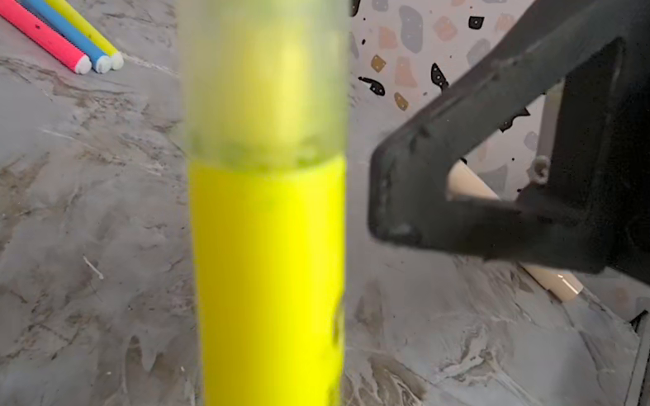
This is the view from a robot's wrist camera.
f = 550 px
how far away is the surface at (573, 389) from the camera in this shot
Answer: 0.491 meters
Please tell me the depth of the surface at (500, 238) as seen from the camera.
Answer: 0.116 meters
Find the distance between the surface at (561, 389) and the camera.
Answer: 0.481 meters
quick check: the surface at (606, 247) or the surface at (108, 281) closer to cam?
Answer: the surface at (606, 247)
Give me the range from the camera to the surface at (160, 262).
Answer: 0.349 meters
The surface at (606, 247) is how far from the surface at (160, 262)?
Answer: 0.271 meters
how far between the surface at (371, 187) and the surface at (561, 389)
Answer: 0.457 meters
